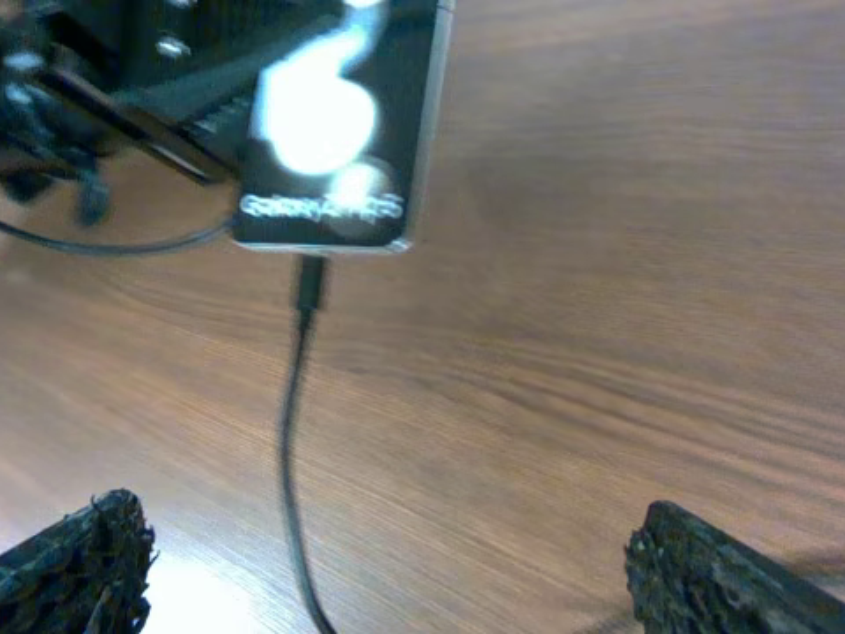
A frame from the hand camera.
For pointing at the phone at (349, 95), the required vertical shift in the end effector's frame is up.
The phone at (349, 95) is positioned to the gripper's left.
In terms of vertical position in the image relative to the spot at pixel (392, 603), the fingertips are further up.
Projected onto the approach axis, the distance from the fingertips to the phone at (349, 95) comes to 13 cm.
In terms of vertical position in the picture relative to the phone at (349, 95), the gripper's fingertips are further down.
